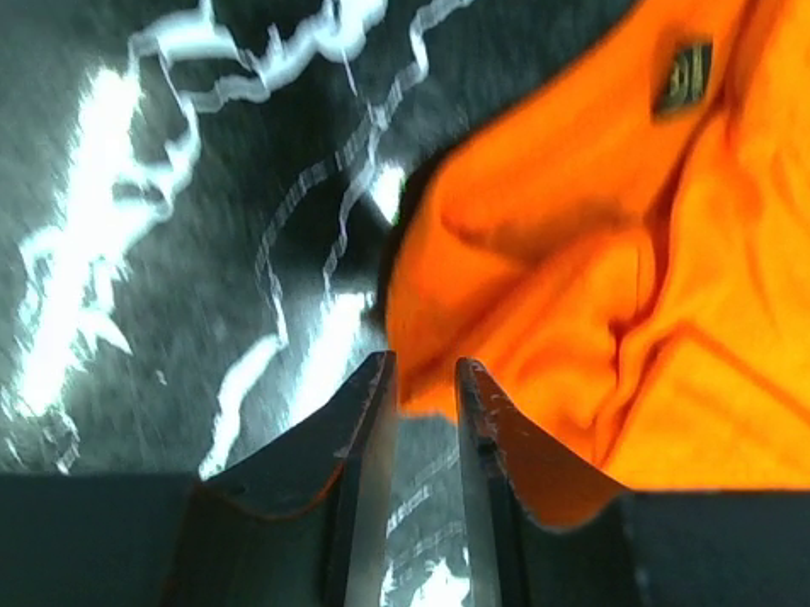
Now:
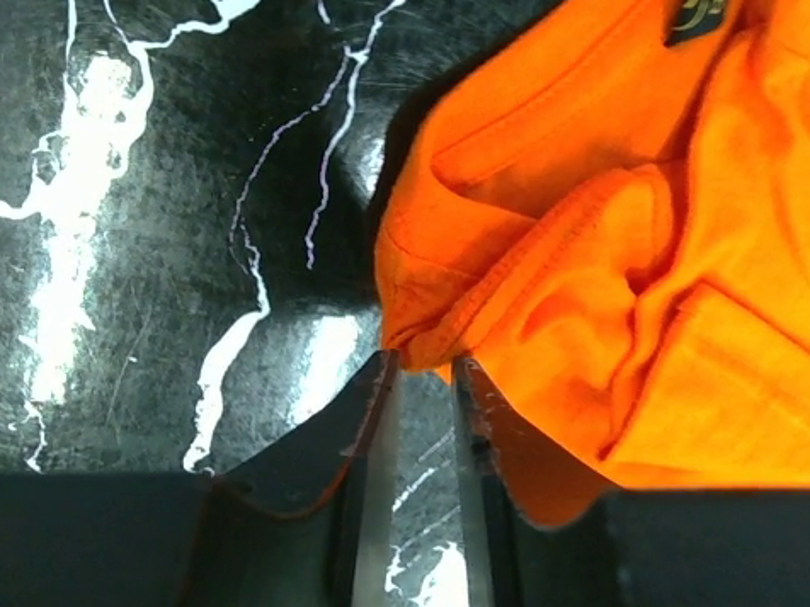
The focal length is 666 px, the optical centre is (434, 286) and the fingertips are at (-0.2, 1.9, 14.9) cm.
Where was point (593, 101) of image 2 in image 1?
[585, 164]
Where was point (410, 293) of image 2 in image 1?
[417, 334]
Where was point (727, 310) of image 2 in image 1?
[703, 355]
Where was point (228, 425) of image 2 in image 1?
[244, 446]
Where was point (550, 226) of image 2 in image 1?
[544, 273]
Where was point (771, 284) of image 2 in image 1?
[745, 332]
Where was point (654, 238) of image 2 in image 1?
[637, 291]
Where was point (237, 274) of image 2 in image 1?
[260, 304]
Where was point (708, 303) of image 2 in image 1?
[686, 348]
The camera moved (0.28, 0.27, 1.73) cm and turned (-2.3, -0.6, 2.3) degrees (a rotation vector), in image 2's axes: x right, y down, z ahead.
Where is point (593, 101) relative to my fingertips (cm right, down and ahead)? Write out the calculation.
In image 1: (585, 164)
Lens distortion: small
Corrected for the turn = (585, 164) rotated by (2.3, 0.6, -2.3) degrees = (588, 130)
Disparity in y = 130 - 101 = 29 px
Pixels from centre = 130 - 286 = -156 px
Depth = (focal length * move down - pixels from centre * move ahead) / disparity = (666 * 0.27 - (-156) * 1.73) / 29 = (179.82 - (-269.88)) / 29 = 449.7 / 29 = 15.5 cm
Right of the camera = (x - centre x) * depth / focal length = (593 - 434) * 15.5 / 666 = 3.7 cm
Down from the camera = (y - centre y) * depth / focal length = (101 - 286) * 15.5 / 666 = -4.3 cm
From the fingertips = (right, down, depth) - fingertips = (3.7, -4.3, 15.5) - (-0.2, 1.9, 14.9) = (3.9, -6.2, 0.6) cm
If I closed now, would that point be between the fingertips? no
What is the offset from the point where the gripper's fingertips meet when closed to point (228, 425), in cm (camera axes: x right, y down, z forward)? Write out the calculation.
In image 1: (244, 446)
Lens distortion: small
Corrected for the turn = (244, 446) rotated by (2.3, 0.6, -2.3) degrees = (259, 425)
Disparity in x = 259 - 228 = 31 px
Pixels from centre = 259 - 434 = -175 px
Depth = (focal length * move right - pixels from centre * move ahead) / disparity = (666 * 0.28 - (-175) * 1.73) / 31 = (186.48 - (-302.75)) / 31 = 489.23 / 31 = 15.8 cm
Right of the camera = (x - centre x) * depth / focal length = (228 - 434) * 15.8 / 666 = -4.9 cm
Down from the camera = (y - centre y) * depth / focal length = (425 - 286) * 15.8 / 666 = 3.3 cm
From the fingertips = (right, down, depth) - fingertips = (-4.9, 3.3, 15.8) - (-0.2, 1.9, 14.9) = (-4.7, 1.4, 0.9) cm
If I closed now, would that point be between the fingertips? maybe
